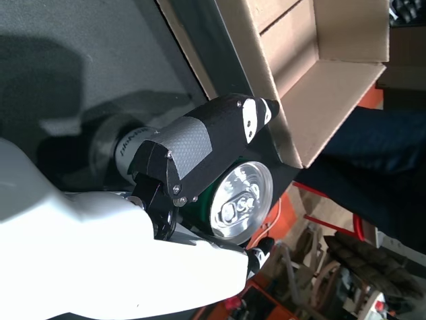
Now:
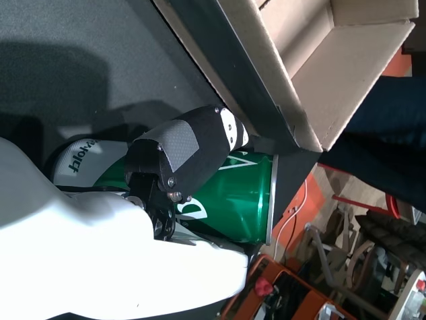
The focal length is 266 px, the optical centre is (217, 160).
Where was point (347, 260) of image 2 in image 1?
[313, 279]
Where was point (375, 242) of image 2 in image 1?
[341, 263]
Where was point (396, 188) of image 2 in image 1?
[363, 209]
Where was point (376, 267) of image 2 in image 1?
[340, 287]
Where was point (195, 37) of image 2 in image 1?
[200, 56]
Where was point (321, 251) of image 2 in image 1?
[289, 268]
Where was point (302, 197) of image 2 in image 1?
[275, 214]
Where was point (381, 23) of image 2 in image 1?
[359, 62]
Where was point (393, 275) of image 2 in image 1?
[354, 296]
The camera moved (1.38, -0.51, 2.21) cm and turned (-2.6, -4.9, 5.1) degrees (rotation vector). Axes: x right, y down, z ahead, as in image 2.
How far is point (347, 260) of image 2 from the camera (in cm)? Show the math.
Same point in image 1: (313, 279)
Lens distortion: small
With the camera's turn undone = (313, 279) rotated by (2.6, 4.9, -5.1) degrees = (348, 259)
Disparity in x = 348 - 347 = 1 px, too small to triangulate
Depth ≈ 228.8 cm
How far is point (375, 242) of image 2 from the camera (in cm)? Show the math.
Same point in image 1: (341, 263)
Lens distortion: small
With the camera's turn undone = (341, 263) rotated by (2.6, 4.9, -5.1) degrees = (376, 241)
Disparity in x = 376 - 375 = 1 px, too small to triangulate
Depth ≈ 220.8 cm
